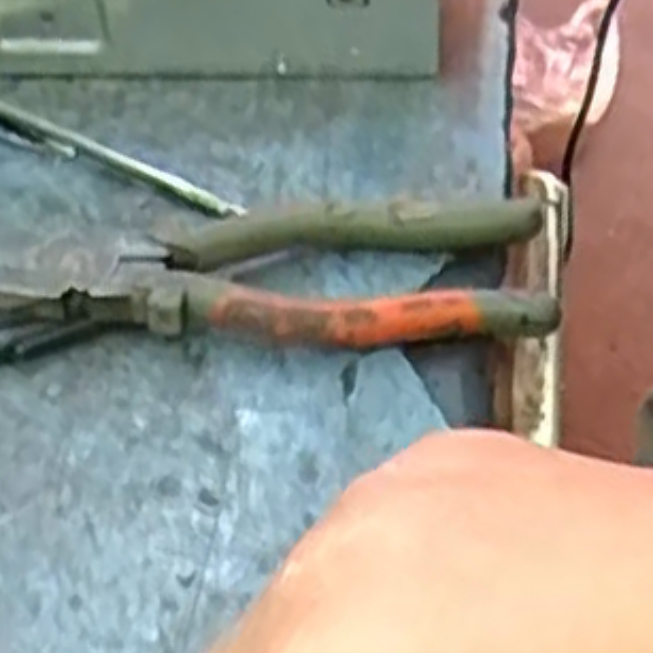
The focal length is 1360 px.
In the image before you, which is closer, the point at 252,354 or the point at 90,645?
the point at 90,645

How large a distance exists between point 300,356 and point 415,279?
0.051 meters

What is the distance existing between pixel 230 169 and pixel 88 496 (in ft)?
0.487

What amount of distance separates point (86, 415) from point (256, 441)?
0.055m

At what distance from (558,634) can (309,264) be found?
0.265 meters

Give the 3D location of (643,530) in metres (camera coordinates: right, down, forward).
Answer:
(0.051, 0.033, 0.221)

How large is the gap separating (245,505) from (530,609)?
0.191 metres

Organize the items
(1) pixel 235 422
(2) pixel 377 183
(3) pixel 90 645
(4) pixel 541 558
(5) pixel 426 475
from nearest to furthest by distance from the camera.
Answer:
(4) pixel 541 558 → (5) pixel 426 475 → (3) pixel 90 645 → (1) pixel 235 422 → (2) pixel 377 183

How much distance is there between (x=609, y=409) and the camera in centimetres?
154.6

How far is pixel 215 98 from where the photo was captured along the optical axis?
0.526 m

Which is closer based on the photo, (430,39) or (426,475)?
(426,475)

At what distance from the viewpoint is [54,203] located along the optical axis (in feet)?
1.601

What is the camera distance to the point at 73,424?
16.36 inches

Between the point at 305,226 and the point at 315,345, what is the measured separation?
0.146ft

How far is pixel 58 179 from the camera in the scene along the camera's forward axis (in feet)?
1.625

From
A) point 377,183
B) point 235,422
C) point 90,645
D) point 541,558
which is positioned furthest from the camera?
point 377,183

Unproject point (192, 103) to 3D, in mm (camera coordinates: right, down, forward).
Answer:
(-52, -86, 525)

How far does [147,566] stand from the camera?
14.85 inches

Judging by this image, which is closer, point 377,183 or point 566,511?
point 566,511

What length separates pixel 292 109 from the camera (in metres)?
0.514

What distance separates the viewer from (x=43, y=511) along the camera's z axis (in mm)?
392

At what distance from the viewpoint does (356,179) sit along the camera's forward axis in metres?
0.483

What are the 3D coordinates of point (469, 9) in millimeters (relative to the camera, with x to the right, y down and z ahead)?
(56, -125, 548)
